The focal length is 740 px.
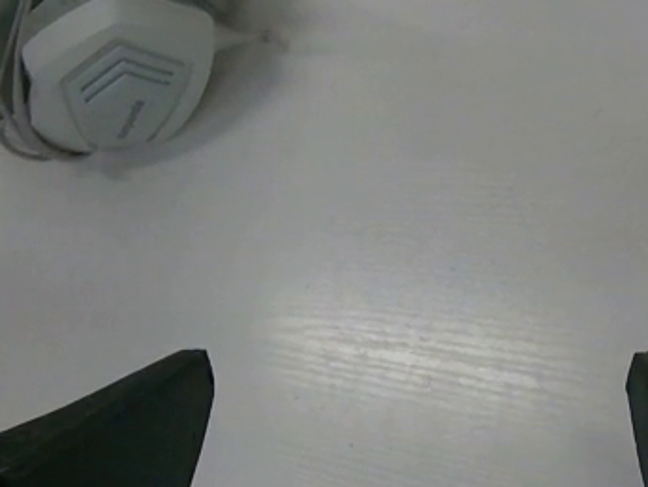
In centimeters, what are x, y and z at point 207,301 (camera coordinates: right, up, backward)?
(-6.6, -3.4, -44.1)

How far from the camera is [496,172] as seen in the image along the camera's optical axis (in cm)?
37.6

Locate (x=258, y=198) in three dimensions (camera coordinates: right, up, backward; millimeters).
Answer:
(-37, 26, -441)

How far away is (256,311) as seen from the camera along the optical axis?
425 mm

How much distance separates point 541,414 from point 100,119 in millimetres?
283

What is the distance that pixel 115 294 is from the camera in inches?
18.69

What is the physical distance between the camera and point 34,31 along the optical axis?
1.350 ft

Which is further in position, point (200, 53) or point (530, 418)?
point (200, 53)

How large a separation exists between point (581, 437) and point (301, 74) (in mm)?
260

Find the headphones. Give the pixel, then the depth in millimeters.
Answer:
[109, 74], 408 millimeters

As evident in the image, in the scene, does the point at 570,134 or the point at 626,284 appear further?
the point at 570,134

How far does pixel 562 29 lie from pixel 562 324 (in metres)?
0.156

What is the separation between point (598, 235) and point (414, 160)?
108 millimetres

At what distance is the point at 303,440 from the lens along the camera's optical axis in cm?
39.4

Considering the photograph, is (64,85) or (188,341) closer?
(64,85)

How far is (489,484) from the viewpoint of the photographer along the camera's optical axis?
34.3 centimetres

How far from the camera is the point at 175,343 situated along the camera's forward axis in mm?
446

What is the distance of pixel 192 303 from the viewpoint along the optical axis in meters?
0.446
